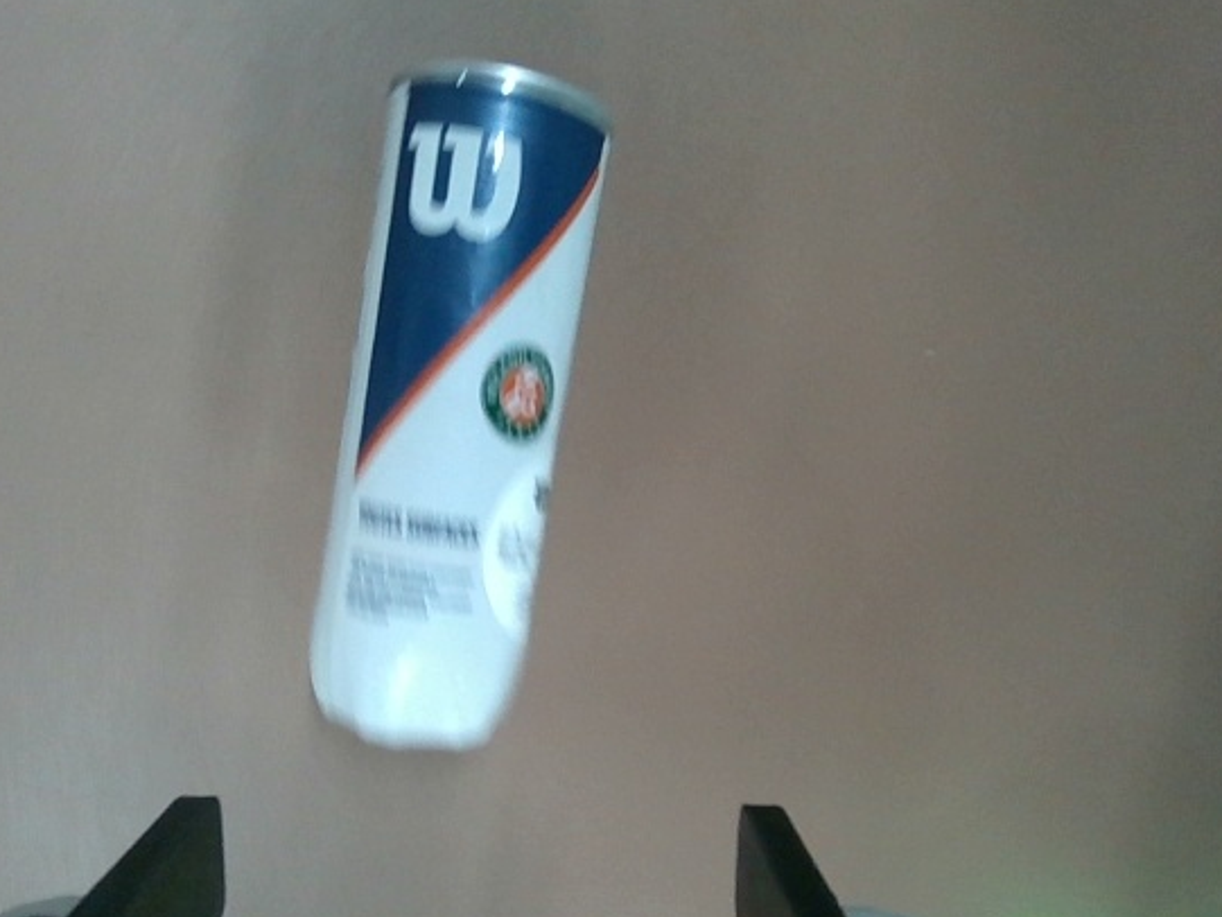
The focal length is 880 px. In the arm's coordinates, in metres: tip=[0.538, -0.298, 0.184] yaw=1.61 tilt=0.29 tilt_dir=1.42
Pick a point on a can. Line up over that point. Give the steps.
Can: pixel (498, 147)
Spot straight below the gripper: (399, 668)
Gap right in the image ≈ 0.034 m
Gap up in the image ≈ 0.160 m
Image right, in the arm's axes = (cos(yaw), sin(yaw)) = (cos(1.61), sin(1.61)) = (-0.039, 0.999)
Image up, in the arm's axes = (-sin(yaw), cos(yaw)) = (-0.999, -0.039)
Move = gap right × image right + gap up × image up = 0.034 × (-0.039, 0.999) + 0.160 × (-0.999, -0.039) = (-0.161, 0.028) m
New position = tip + move = (0.538, -0.298) + (-0.161, 0.028) = (0.377, -0.270) m
Distance to move = √((-0.161)² + 0.028²) = 0.163 m
Lined up before moving (within 0.02 m)? 0.163 ≥ 0.02, so no
